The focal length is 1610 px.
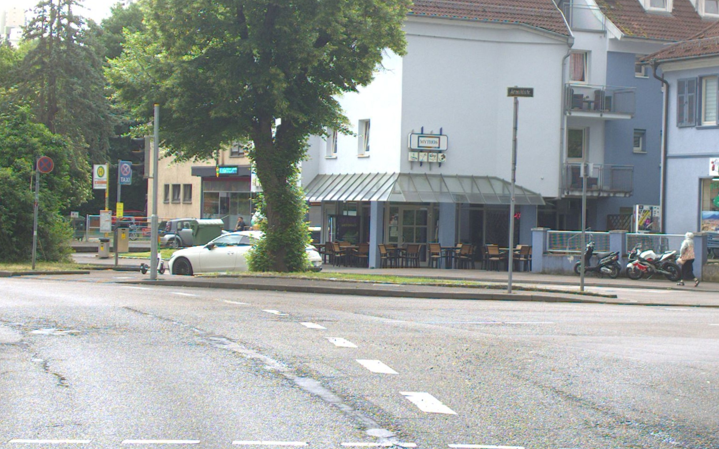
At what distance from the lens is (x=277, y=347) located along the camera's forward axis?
18.2m

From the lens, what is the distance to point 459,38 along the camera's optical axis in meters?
57.0

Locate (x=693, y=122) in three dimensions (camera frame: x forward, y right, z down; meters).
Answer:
(53.83, 11.18, -3.39)

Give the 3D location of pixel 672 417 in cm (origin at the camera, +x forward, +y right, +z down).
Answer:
(1268, 247, 151)

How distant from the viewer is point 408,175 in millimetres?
56710

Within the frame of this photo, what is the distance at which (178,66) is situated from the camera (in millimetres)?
38349

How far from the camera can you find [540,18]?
58185 millimetres

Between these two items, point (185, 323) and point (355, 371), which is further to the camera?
point (185, 323)

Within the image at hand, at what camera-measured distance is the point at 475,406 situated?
512 inches

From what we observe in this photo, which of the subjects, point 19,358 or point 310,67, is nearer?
point 19,358

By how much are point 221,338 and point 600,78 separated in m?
42.8

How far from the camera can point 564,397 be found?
14.0 meters

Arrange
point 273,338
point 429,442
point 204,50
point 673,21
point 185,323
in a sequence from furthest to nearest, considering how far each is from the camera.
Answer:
point 673,21, point 204,50, point 185,323, point 273,338, point 429,442

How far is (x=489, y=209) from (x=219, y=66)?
23.5 meters

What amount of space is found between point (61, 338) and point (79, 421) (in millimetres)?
7947

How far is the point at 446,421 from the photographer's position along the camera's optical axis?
11.9 metres

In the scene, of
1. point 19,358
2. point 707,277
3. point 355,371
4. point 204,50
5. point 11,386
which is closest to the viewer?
point 11,386

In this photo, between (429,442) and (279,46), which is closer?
(429,442)

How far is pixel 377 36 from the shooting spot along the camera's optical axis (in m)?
34.0

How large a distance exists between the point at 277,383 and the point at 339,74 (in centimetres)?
2544

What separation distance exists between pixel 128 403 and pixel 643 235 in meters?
39.1

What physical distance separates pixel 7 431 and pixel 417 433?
282 centimetres

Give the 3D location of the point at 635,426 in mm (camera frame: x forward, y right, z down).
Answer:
(12191, 2089, 1523)
